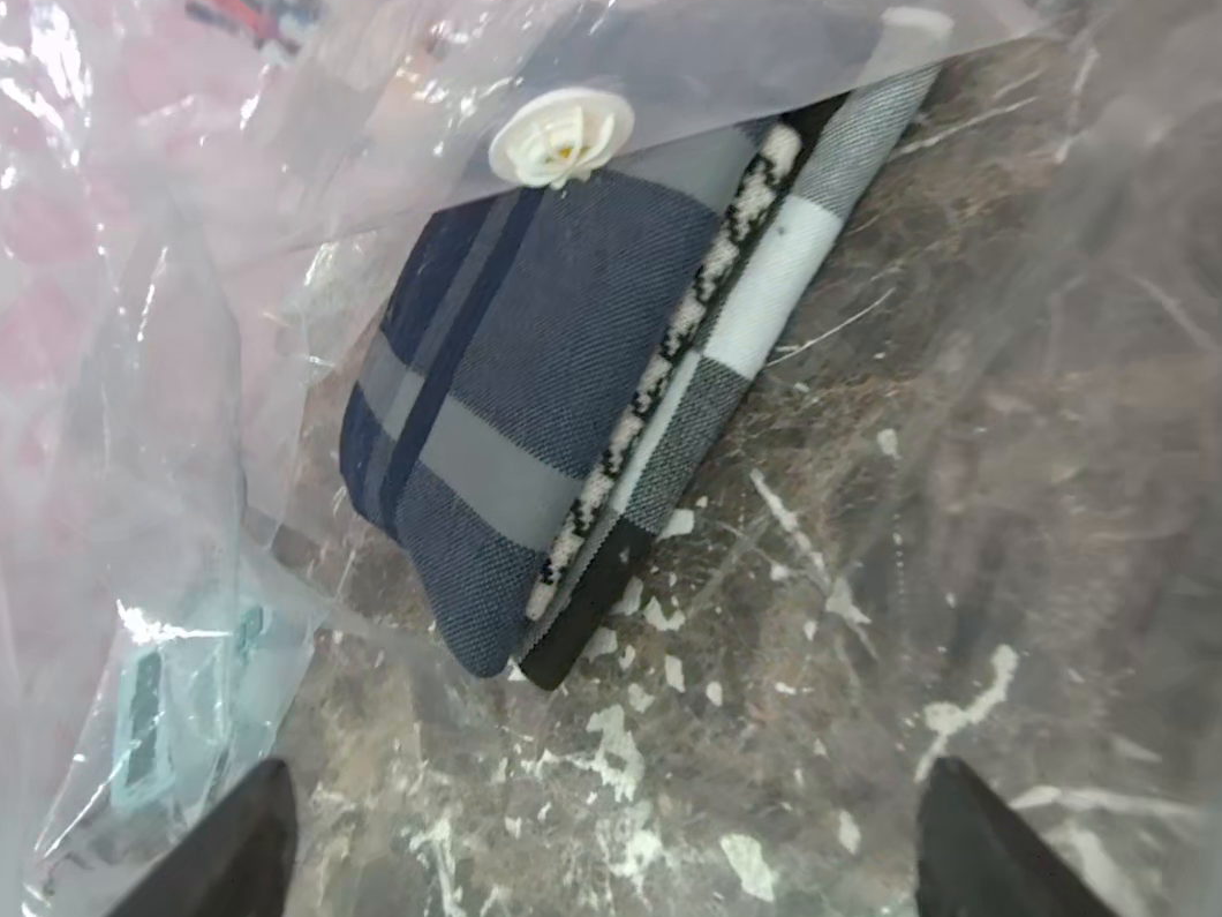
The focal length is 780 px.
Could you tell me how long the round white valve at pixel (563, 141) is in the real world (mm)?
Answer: 60 millimetres
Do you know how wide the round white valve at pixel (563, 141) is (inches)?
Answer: 1.3 inches
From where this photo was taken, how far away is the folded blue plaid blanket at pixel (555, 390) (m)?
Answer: 0.314 metres
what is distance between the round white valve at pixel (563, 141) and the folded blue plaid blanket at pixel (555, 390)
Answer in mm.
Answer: 91 millimetres
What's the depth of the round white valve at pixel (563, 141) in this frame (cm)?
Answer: 29.0 centimetres
